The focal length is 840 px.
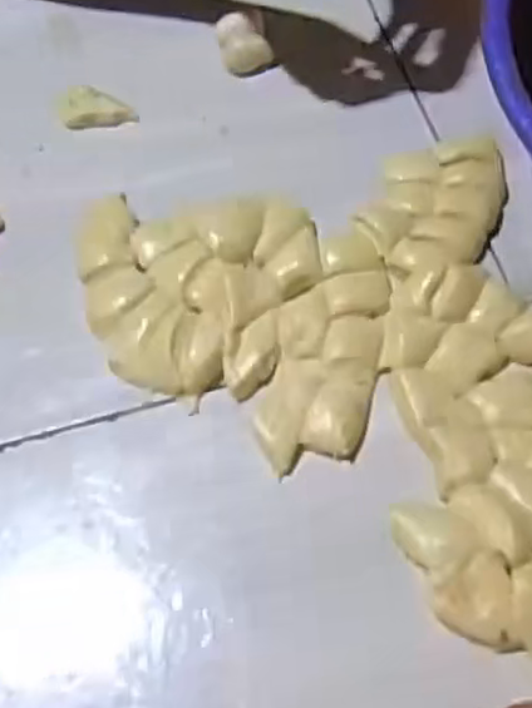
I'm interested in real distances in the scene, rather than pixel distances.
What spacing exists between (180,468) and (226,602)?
0.083 meters

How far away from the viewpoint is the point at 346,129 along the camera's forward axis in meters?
0.779

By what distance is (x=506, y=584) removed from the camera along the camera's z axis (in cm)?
45.1

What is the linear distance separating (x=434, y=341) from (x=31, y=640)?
28.4cm

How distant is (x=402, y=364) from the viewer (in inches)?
20.70

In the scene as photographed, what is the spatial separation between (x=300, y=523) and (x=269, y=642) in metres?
0.063

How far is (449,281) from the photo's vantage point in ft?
1.763

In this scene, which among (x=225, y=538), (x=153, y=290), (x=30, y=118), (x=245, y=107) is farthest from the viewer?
(x=245, y=107)

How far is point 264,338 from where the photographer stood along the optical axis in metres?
0.539

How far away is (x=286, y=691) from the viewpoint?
459mm

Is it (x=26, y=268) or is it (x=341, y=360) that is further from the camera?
(x=26, y=268)

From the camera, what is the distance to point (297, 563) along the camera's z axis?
485mm

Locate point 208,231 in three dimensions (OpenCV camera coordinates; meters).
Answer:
(-0.040, -0.086, 0.584)

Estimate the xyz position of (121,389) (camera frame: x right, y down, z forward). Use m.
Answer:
(-0.093, 0.021, 0.553)

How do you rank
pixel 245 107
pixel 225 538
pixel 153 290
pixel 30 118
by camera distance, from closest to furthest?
pixel 225 538 → pixel 153 290 → pixel 30 118 → pixel 245 107

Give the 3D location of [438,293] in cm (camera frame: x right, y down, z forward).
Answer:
(11.1, -3.9, 53.7)

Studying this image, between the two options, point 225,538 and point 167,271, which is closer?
point 225,538

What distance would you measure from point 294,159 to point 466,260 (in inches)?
11.10

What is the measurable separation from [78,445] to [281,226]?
19.5cm

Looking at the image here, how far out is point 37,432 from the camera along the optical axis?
0.546 meters

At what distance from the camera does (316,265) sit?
22.13 inches

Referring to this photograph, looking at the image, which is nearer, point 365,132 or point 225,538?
point 225,538

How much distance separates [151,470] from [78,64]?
392 millimetres
